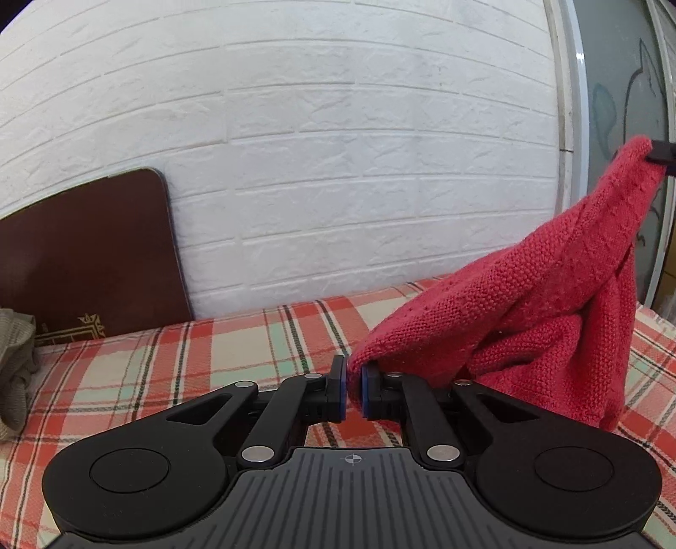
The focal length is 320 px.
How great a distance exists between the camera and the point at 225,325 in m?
0.430

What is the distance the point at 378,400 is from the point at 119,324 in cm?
50.9

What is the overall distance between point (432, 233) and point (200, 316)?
1.410ft

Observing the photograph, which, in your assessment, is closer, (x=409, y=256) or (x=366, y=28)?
(x=366, y=28)

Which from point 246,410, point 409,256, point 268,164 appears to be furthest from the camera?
point 409,256

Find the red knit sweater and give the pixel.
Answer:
(527,303)

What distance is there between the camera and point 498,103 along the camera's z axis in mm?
496

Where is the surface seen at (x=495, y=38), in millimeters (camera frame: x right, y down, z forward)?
(291, -499, 437)

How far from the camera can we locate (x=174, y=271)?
1.402 feet

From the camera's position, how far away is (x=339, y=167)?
1.526ft

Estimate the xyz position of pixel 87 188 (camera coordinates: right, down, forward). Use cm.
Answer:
(-39.0, -14.6, 33.0)

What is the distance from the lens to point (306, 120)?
0.421 metres

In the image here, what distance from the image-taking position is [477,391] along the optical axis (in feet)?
0.287

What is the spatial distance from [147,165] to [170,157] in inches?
1.54

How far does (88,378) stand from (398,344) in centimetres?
43.4

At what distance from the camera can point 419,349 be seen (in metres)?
0.129

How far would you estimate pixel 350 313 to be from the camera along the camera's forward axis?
1.445ft

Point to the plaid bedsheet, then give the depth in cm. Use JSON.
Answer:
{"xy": [191, 363], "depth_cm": 35.3}

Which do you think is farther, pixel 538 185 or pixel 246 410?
pixel 538 185
